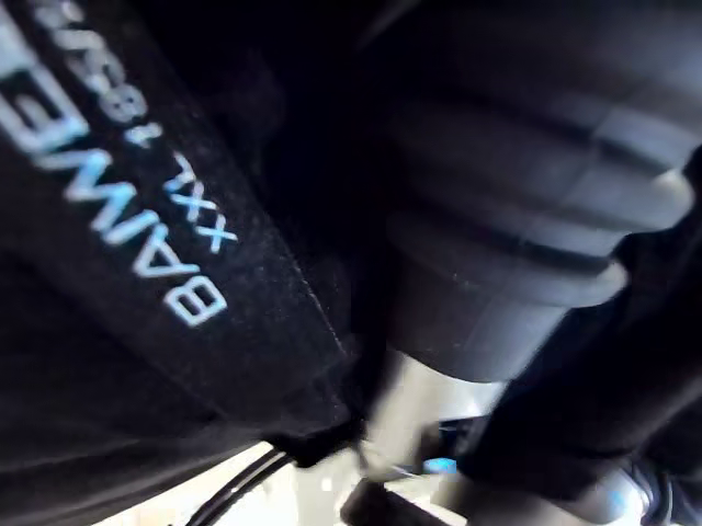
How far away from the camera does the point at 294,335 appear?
69mm

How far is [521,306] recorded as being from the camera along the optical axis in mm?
63

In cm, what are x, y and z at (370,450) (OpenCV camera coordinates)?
(0.2, 4.6, 8.7)

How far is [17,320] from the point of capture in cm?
4.6

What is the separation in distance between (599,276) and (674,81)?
0.134 feet

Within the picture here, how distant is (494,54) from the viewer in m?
0.048

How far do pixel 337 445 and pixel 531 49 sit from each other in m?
0.091

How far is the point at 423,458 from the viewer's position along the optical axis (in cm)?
8.6

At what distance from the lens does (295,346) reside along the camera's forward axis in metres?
0.071

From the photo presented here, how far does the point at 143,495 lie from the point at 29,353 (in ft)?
0.131

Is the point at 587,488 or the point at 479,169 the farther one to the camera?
the point at 587,488

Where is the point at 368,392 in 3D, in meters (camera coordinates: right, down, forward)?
(0.002, 0.029, 0.082)

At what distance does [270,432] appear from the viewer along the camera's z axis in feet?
0.257

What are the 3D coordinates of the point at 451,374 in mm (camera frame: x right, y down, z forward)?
(20, 23, 76)

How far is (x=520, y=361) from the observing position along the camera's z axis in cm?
7.2

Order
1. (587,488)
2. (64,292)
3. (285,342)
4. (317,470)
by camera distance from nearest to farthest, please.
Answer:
(64,292) → (285,342) → (317,470) → (587,488)

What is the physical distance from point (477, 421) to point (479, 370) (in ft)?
0.057

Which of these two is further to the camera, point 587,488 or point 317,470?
point 587,488

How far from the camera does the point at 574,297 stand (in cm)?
6.2

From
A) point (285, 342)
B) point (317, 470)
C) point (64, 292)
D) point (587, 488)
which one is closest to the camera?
point (64, 292)

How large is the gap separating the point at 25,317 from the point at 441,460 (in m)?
0.090

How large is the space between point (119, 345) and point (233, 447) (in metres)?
0.034
